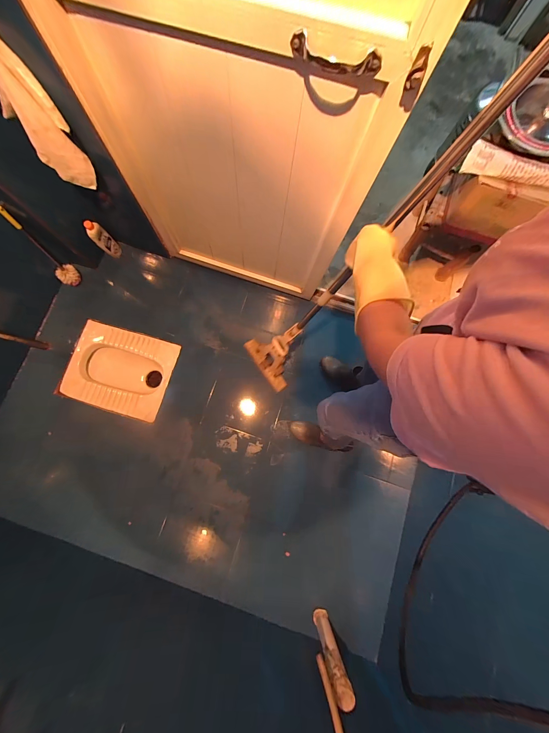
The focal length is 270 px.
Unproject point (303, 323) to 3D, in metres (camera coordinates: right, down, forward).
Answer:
(0.089, -0.143, 0.882)

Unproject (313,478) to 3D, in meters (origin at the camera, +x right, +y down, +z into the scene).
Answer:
(0.166, 0.500, 1.264)

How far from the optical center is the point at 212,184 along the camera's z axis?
2.938ft

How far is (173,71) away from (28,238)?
1028 millimetres

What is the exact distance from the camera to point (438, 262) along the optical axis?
1461 mm

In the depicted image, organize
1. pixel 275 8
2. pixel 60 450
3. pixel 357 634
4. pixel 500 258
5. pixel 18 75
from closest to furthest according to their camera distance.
pixel 500 258
pixel 275 8
pixel 18 75
pixel 357 634
pixel 60 450

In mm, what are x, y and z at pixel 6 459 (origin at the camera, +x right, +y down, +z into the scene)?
(-1255, 431, 1216)

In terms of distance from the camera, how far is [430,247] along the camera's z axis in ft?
4.281

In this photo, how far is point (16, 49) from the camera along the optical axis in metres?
0.573

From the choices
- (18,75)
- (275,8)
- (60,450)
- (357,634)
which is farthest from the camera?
(60,450)

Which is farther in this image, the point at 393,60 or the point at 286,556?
the point at 286,556

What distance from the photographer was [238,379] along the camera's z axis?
4.292ft

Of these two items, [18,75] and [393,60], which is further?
[18,75]

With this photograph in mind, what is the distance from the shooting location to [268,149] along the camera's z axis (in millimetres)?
746

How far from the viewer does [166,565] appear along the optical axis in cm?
114.4

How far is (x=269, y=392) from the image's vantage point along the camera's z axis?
128.8 cm

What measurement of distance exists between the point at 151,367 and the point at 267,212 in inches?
38.33

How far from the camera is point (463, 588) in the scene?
77.8 centimetres

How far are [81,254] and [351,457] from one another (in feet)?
5.247

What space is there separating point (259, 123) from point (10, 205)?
104.2 cm

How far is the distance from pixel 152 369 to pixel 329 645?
1.333 metres

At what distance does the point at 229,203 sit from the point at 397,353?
954 mm

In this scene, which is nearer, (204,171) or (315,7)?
(315,7)
